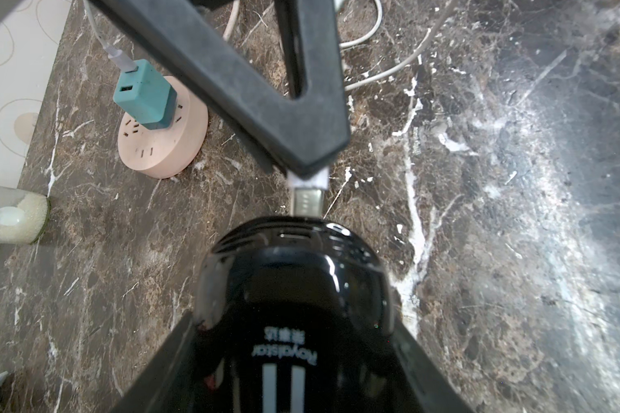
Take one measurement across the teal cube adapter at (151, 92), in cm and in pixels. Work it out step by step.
Real size: about 4.4 cm
Opposite edges: (129, 115), (165, 79)
Size in pixels = sqrt((165 - 129)^2 + (115 - 79)^2) = 51 px
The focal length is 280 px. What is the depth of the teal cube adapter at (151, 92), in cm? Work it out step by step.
Depth = focal length * real size / size in pixels = 280 * 4.4 / 51 = 24.2 cm
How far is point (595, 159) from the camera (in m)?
0.159
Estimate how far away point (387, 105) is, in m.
0.218
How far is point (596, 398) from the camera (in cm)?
13.3
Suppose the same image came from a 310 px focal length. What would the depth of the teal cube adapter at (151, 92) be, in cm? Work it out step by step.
Depth = focal length * real size / size in pixels = 310 * 4.4 / 51 = 26.7 cm
